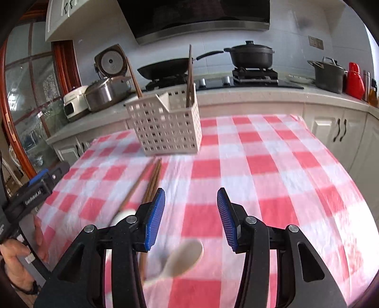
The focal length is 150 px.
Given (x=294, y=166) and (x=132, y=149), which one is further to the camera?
(x=132, y=149)

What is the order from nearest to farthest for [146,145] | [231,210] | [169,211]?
1. [231,210]
2. [169,211]
3. [146,145]

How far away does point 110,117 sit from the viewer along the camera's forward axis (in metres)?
0.530

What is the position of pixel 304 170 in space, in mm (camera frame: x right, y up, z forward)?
(224, -27, 221)

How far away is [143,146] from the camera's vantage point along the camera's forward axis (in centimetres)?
34.6

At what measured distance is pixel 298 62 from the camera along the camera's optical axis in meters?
0.723

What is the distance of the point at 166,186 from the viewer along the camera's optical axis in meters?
0.261

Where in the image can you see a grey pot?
(328, 75)

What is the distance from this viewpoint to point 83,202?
0.833 ft

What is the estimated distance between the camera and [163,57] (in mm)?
868

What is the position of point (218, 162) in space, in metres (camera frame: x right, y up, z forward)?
(0.058, -0.012, 0.294)

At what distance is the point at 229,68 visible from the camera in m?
0.875

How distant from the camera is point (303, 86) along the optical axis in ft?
1.703

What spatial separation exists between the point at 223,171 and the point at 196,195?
73 mm

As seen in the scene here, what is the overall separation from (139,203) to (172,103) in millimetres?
245

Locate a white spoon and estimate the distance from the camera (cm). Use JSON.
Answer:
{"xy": [182, 258], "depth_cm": 13.4}

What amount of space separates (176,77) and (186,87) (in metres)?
0.404

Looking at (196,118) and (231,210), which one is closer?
(231,210)

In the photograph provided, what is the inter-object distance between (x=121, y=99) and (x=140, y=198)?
0.805 metres
